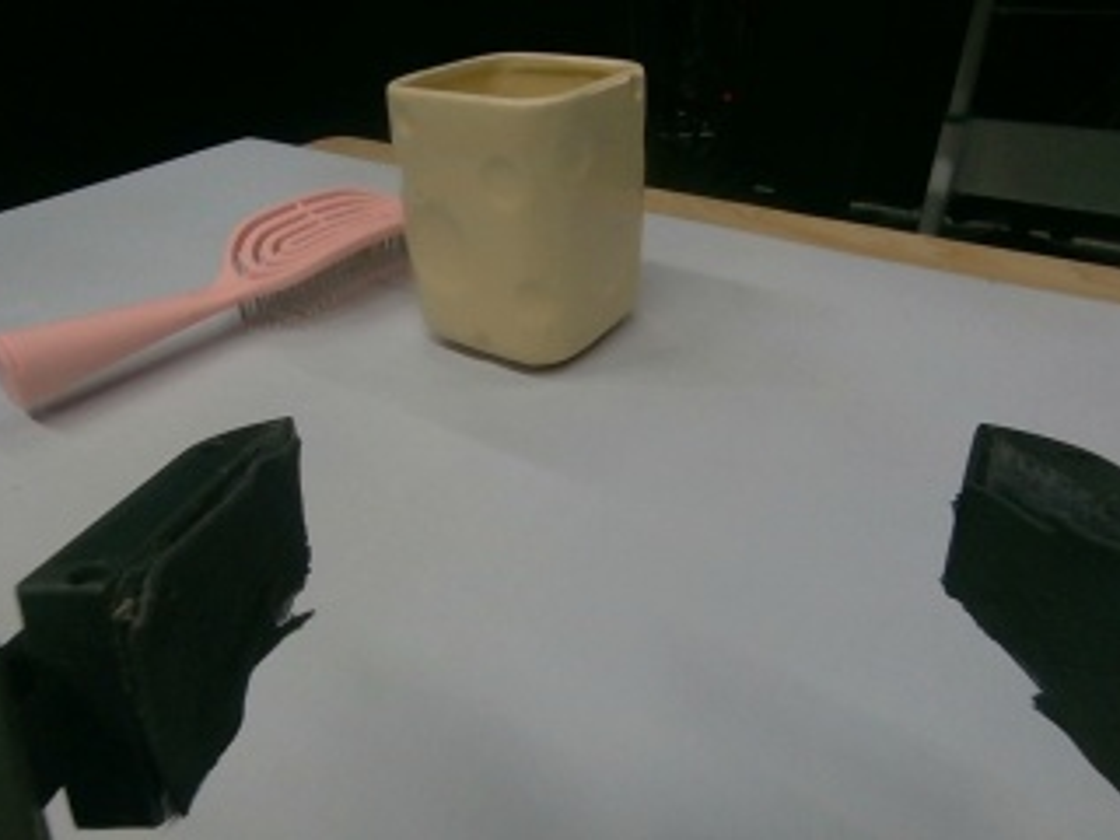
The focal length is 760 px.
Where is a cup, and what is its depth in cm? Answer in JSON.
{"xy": [516, 124], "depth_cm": 26.1}
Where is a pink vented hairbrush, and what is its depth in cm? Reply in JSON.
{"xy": [320, 243], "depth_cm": 37.2}
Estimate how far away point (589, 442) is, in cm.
28.2
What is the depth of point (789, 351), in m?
0.329
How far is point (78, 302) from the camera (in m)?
0.403
